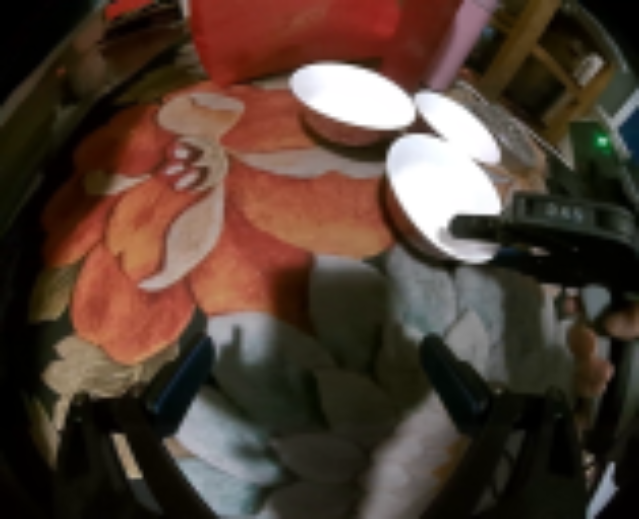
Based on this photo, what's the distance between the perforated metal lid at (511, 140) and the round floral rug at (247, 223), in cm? roughly 38.0 centimetres
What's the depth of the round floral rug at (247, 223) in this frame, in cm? roughly 17.1 centimetres
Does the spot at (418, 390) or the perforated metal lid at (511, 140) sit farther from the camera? the perforated metal lid at (511, 140)
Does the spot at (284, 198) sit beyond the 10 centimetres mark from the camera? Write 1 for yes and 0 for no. 1
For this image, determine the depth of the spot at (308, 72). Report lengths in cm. roughly 17.8 centimetres
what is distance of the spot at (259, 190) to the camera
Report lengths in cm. roughly 18.2 centimetres
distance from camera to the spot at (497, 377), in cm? roughly 16.4 centimetres
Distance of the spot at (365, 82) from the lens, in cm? roughly 19.3 centimetres
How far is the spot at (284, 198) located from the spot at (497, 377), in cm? roughly 24.5 centimetres
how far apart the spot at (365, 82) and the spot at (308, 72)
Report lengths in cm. roughly 5.8 centimetres
